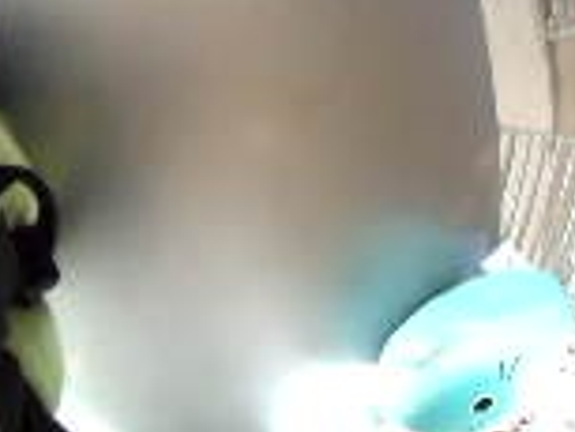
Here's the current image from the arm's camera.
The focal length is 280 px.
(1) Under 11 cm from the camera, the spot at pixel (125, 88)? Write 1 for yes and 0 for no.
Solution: 1
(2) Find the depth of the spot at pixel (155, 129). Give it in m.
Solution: The spot at pixel (155, 129) sits about 0.052 m away.
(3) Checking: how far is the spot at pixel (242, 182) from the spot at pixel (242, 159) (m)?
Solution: Approximately 0.005 m.
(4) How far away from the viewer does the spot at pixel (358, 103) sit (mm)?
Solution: Maybe 65 mm.
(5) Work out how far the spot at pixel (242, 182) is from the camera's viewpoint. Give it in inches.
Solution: Roughly 2.5 in from the viewpoint.
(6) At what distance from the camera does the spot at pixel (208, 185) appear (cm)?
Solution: About 6.1 cm from the camera.
